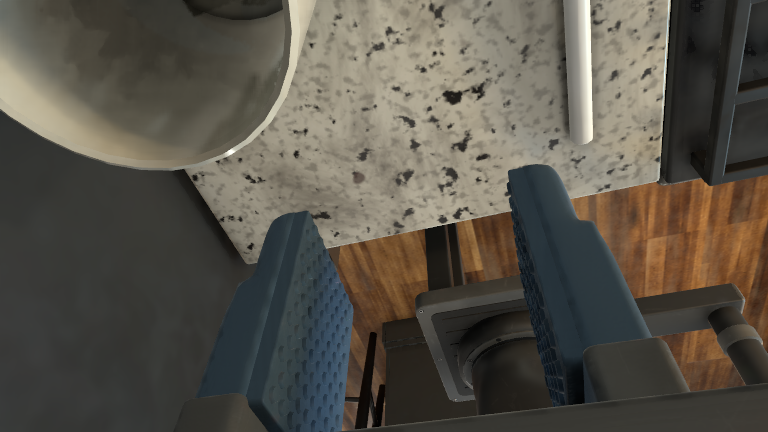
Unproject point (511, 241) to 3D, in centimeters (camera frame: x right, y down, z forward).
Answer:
(42.3, 8.5, 168.8)

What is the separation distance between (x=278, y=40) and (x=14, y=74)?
11.9cm

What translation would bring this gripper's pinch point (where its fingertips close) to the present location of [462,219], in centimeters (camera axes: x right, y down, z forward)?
(5.8, -0.5, 30.4)

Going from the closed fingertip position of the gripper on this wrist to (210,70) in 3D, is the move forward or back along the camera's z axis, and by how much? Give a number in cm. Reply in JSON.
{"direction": "forward", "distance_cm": 14.0}

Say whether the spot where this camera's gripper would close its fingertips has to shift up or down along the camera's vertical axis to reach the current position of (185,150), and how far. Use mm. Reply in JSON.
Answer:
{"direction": "up", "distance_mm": 35}

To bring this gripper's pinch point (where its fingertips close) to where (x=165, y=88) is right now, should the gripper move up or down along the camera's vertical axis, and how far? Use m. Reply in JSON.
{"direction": "up", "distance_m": 0.071}

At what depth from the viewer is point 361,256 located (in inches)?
68.77

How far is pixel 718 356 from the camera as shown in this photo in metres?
2.071

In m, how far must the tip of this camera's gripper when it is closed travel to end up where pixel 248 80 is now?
0.159

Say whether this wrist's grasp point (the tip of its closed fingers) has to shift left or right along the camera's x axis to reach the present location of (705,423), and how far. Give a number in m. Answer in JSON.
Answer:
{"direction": "right", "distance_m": 0.026}

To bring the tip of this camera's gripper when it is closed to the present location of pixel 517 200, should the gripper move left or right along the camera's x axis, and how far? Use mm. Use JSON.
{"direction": "right", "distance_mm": 18}

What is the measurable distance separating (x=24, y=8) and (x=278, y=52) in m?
0.106

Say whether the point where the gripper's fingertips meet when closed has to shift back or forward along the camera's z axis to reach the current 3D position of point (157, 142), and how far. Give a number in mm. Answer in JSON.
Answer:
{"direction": "forward", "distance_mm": 88}

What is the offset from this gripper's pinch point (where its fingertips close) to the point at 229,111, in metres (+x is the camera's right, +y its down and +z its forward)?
(-0.079, -0.055, 0.098)

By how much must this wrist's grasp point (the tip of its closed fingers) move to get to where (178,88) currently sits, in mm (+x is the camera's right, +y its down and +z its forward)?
(-112, -72, 123)

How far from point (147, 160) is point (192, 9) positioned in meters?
0.154

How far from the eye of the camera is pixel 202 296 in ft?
1.378

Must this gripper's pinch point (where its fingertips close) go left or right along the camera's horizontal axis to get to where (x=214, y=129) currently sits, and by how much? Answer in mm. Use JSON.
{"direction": "left", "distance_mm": 83}

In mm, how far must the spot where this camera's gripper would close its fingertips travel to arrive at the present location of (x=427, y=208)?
299

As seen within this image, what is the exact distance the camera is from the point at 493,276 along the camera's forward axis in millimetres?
1797
